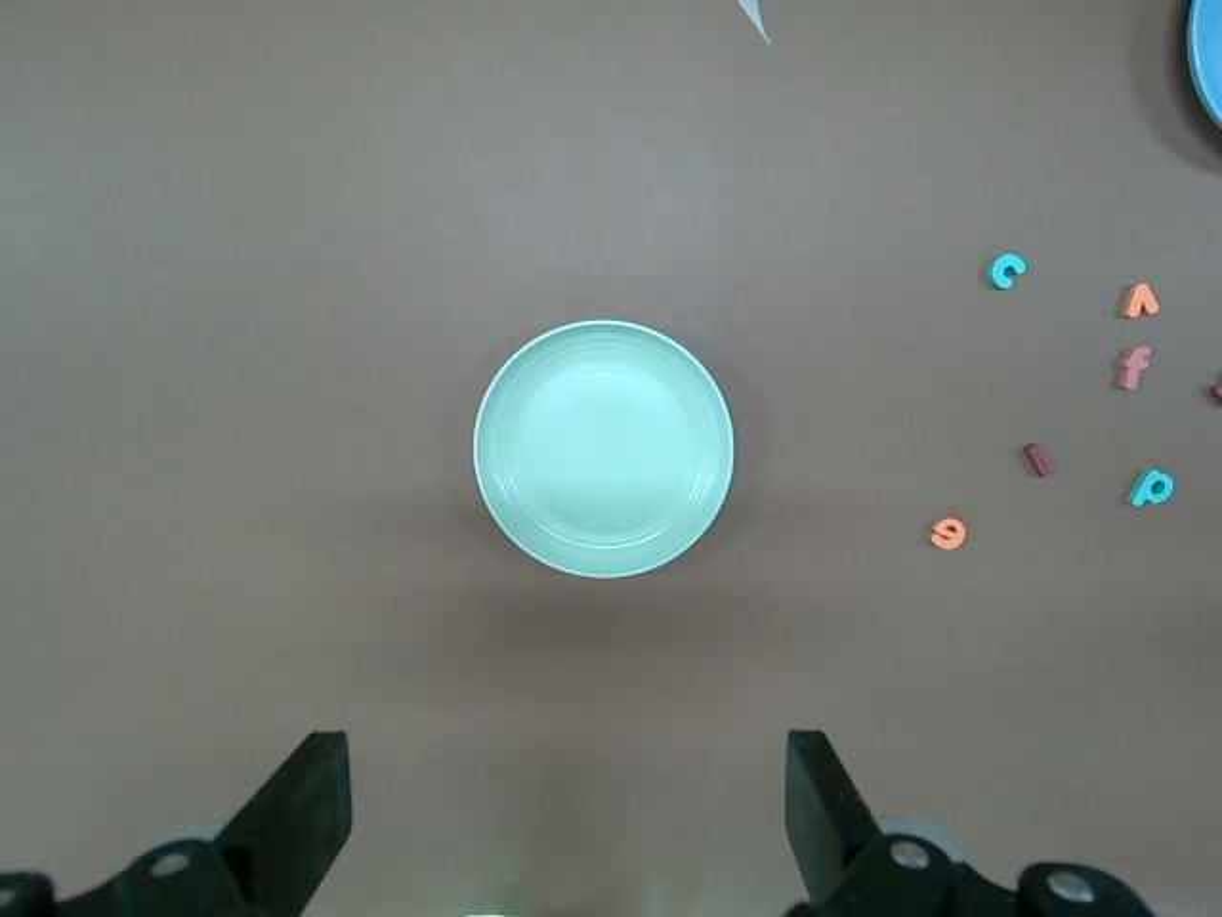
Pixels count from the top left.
The green plate is roughly 195 millimetres across.
From the viewpoint of this photo, the green plate is 576 millimetres away.
